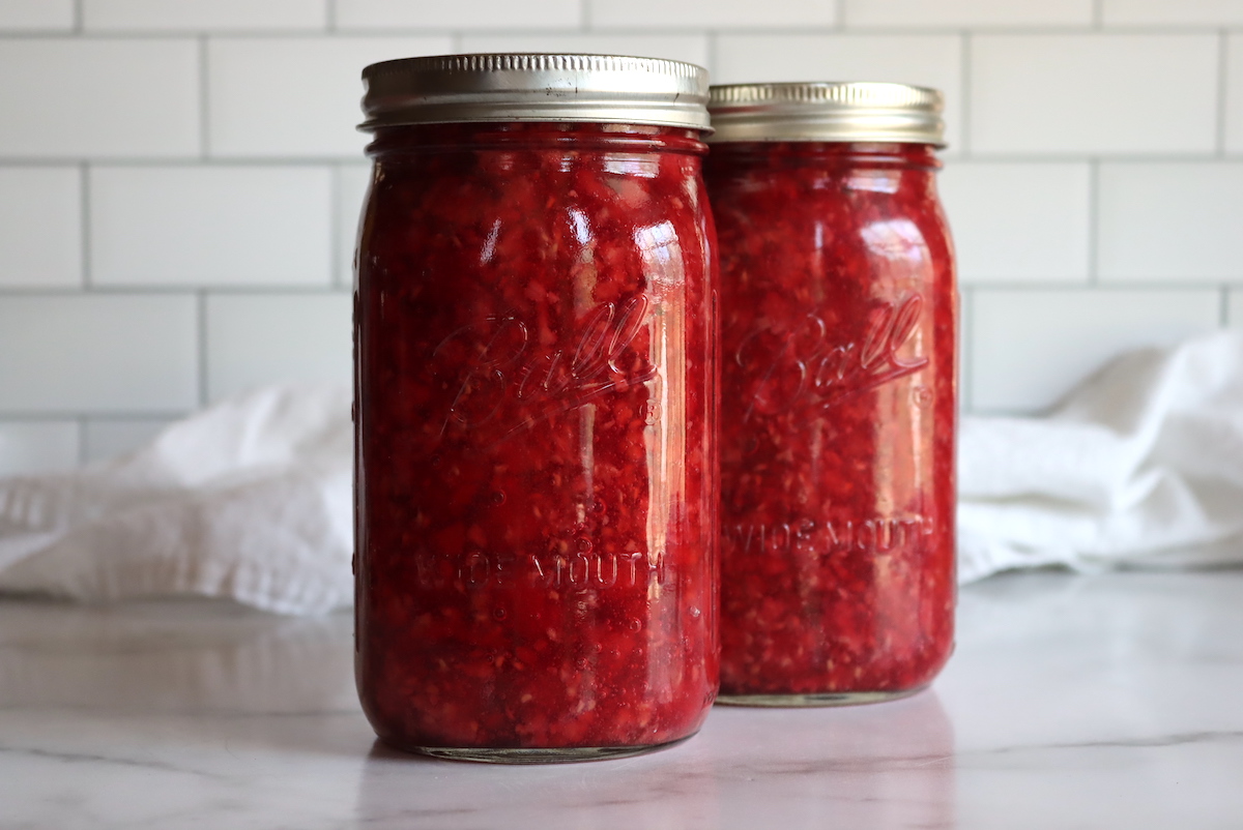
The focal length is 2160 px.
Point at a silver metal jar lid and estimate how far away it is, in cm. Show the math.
Position in the image: (535, 91)
Edge pixels: (366, 86), (706, 91)
Span in the image = √((706 − 366)² + (91 − 86)²) = 340 px
Actual span ≈ 8.5 cm
Depth = focal length × actual span / span in the image = 2160 × 8.5 / 340 = 54.0 cm
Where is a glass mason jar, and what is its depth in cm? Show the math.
Position in the image: (533, 408)
Edge pixels: (533, 55), (533, 761)
Span in the image = 761 − 55 = 706 px
Actual span ≈ 17.8 cm
Depth = focal length × actual span / span in the image = 2160 × 17.8 / 706 = 54.5 cm
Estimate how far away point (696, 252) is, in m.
0.56
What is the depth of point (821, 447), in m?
0.60
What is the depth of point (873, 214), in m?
0.61
